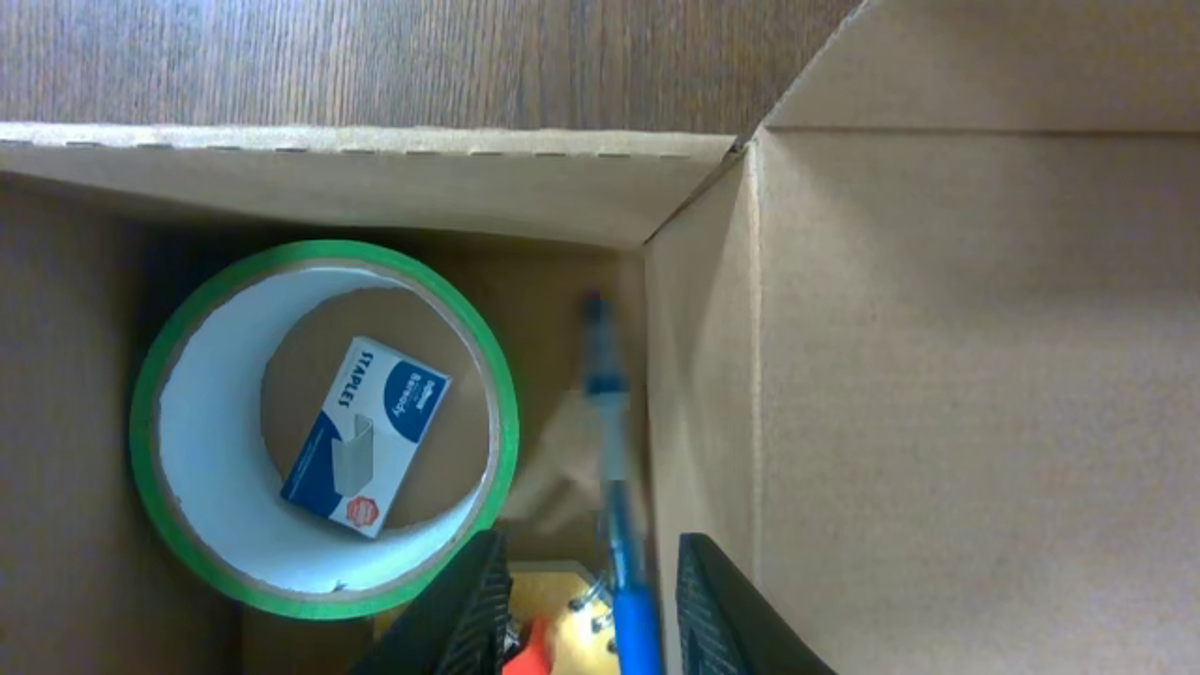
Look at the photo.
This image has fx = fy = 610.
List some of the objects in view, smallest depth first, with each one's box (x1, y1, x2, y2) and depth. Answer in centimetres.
1. cardboard box: [0, 0, 1200, 673], 10.2 cm
2. green tape roll: [129, 240, 519, 619], 13.9 cm
3. Staples eraser box: [281, 338, 450, 538], 17.7 cm
4. yellow object: [373, 562, 619, 675], 17.8 cm

